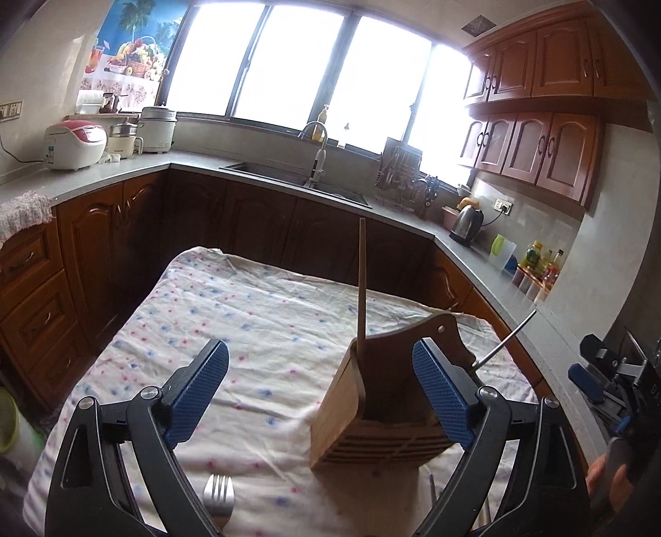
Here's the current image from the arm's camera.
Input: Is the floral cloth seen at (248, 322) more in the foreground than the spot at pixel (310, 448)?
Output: No.
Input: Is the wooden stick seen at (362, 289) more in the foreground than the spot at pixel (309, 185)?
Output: Yes.
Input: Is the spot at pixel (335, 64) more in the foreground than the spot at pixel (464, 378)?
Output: No.
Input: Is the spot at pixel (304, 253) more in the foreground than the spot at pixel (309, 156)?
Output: Yes.
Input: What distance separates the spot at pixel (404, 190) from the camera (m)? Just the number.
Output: 1.5
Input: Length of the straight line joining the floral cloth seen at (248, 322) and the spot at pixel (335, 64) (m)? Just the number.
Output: 1.9
